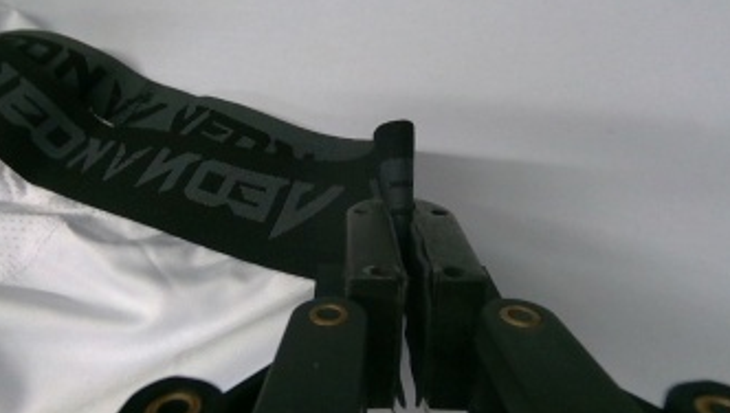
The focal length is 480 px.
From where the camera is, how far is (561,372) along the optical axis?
5.9 cm

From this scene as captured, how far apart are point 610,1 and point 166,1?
7.59 inches

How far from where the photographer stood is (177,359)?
0.14 m

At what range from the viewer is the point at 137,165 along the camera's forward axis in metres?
0.17

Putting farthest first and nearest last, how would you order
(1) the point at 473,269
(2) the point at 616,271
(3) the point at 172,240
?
(3) the point at 172,240 > (2) the point at 616,271 > (1) the point at 473,269

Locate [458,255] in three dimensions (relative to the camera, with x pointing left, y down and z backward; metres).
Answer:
(-0.016, 0.008, -0.082)

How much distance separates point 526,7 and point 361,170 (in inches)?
3.41

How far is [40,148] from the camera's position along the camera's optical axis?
17.1 cm

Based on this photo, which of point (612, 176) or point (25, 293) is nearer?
point (612, 176)

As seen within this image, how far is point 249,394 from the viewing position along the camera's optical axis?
0.06 metres

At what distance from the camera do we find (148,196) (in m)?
0.16

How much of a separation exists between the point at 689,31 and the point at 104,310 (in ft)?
0.69

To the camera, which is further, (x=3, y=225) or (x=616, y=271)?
(x=3, y=225)

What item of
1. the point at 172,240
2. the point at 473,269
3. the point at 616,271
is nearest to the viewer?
the point at 473,269

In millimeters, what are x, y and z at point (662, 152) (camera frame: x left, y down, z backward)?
(-84, -15, -137)

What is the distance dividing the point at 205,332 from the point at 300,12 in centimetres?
13.4

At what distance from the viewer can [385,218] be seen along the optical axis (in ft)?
0.32

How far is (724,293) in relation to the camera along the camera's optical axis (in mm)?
120

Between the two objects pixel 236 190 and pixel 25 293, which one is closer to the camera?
pixel 236 190

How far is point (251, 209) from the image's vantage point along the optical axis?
140 millimetres

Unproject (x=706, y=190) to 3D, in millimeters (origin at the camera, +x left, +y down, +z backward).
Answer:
(-91, -4, -131)

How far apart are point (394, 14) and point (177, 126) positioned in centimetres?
9.4

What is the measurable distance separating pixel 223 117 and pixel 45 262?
0.277 feet
